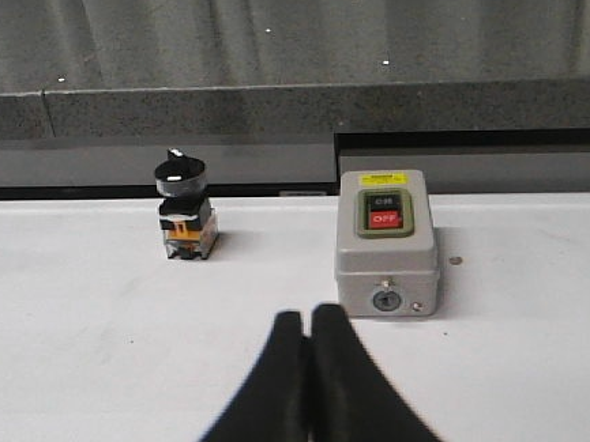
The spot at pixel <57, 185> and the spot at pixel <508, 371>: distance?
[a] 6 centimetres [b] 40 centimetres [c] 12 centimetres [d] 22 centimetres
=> [b] 40 centimetres
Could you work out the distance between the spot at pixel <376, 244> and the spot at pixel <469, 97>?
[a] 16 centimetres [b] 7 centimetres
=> [a] 16 centimetres
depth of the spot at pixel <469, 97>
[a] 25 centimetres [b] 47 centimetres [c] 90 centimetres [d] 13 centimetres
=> [b] 47 centimetres
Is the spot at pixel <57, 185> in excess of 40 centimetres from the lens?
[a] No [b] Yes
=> [b] Yes
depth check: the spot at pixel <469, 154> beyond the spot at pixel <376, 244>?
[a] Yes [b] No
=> [a] Yes
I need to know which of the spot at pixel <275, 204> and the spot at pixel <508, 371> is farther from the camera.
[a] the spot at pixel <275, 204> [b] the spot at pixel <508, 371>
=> [a] the spot at pixel <275, 204>
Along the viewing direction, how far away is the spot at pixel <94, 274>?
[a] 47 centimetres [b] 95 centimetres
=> [a] 47 centimetres
